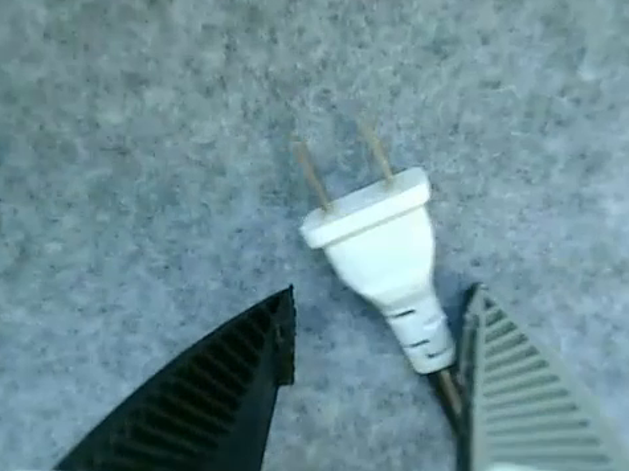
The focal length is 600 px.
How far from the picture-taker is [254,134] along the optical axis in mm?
104

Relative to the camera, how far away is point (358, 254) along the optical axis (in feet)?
0.343

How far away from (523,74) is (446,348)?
0.050 m

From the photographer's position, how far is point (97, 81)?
105 mm

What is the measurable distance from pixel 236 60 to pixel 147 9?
0.056ft

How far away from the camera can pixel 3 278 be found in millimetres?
116

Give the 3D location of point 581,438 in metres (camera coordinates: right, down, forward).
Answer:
(0.038, 0.029, 0.085)

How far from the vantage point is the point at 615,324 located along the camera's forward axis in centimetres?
10.6

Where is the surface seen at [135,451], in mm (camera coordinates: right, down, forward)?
(-25, 30, 85)

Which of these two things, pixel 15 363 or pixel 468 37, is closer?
pixel 468 37

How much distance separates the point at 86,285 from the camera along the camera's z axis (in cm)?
11.5

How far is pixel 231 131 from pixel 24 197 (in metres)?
0.041

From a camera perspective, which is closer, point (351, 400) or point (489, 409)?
point (489, 409)

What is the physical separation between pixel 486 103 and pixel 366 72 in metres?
0.021

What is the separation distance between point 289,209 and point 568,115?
50 mm

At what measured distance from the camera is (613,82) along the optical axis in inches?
3.77

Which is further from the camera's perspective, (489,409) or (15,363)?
(15,363)

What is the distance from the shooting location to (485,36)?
0.316 feet

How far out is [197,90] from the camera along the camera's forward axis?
0.103m

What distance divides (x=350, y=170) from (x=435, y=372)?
41 mm

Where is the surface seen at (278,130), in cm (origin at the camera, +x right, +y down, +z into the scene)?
(-0.6, -1.8, 10.4)
